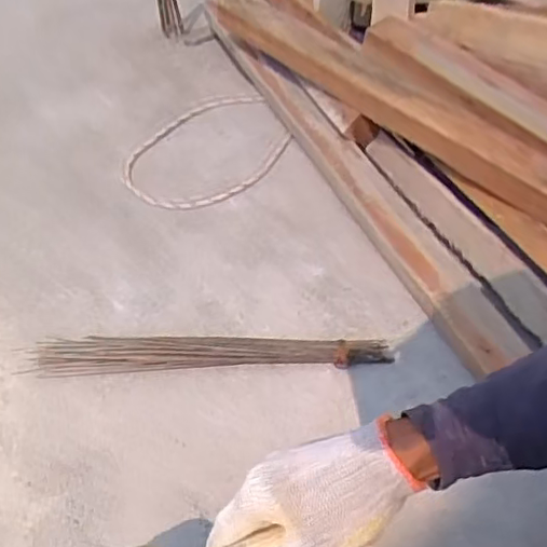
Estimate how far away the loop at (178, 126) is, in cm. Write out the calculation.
Edges: (127, 188), (264, 100)
Real span ≈ 26.8 cm
Apparent span = √((264 − 127)² + (188 − 100)²) = 163 px
Focal length ≈ 650 px
Depth = focal length × real span ÷ apparent span = 650 × 26.8 ÷ 163 = 106.9 cm
